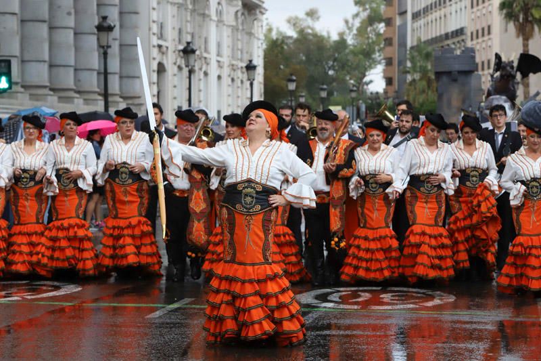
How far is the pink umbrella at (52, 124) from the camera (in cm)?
2067.2
